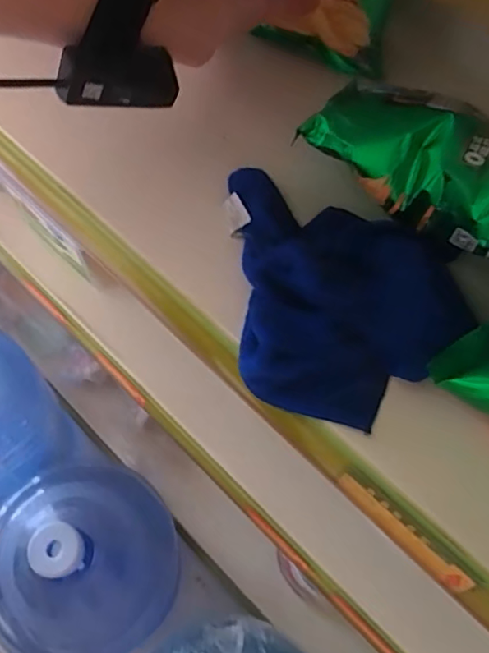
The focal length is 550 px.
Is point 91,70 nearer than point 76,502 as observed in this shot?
Yes

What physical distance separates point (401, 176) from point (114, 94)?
18.4 cm

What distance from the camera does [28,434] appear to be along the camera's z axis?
766 millimetres

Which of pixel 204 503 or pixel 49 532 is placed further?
pixel 204 503

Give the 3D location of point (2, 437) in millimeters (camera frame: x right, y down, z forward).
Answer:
(-328, 151, 739)

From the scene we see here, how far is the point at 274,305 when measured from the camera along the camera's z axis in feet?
1.117

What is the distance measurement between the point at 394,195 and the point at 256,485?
374 millimetres

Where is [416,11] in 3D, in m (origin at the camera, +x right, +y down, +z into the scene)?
(0.146, -0.268, 0.464)

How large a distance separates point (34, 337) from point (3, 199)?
1.001ft

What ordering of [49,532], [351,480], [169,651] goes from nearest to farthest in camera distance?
1. [351,480]
2. [49,532]
3. [169,651]

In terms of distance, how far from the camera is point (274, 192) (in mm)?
393

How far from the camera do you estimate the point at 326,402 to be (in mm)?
326

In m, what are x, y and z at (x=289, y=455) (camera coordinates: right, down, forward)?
(0.051, 0.145, 0.624)

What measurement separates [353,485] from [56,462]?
53.6cm

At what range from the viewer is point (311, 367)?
1.059ft

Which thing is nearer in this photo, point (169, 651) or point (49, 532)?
point (49, 532)

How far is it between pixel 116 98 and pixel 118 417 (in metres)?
0.659

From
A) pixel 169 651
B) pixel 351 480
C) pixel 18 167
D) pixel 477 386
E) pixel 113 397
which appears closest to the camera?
pixel 477 386

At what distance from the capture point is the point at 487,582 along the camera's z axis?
1.001 feet

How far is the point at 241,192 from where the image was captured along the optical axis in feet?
1.283

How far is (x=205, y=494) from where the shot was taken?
0.912m

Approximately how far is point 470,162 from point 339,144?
0.254ft

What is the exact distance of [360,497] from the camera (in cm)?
33.6
